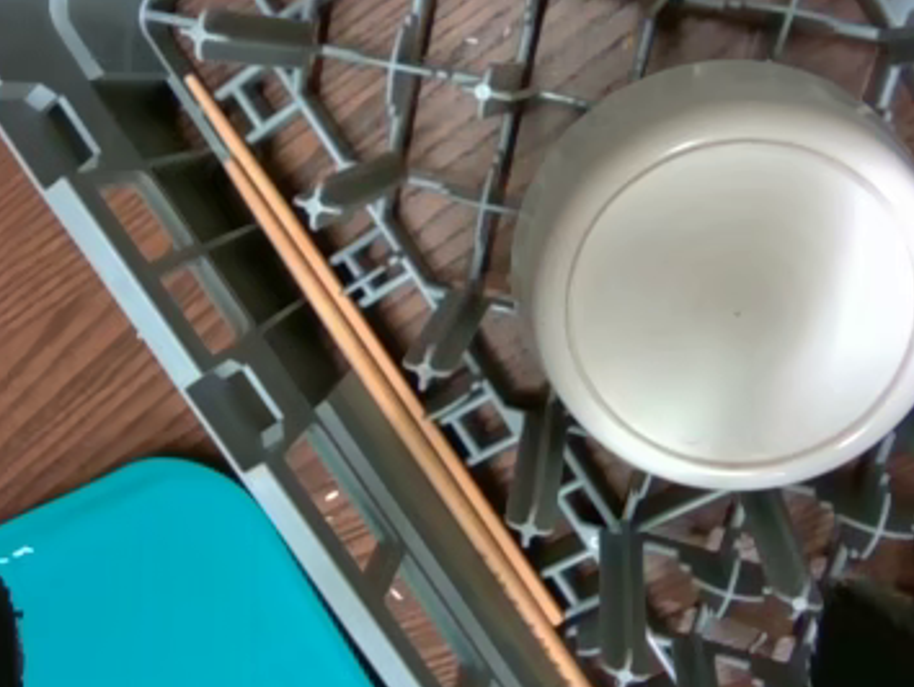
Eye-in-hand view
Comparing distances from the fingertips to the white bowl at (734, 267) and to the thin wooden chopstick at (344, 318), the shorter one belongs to the white bowl.
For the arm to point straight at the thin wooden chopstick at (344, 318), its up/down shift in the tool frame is 57 mm down.
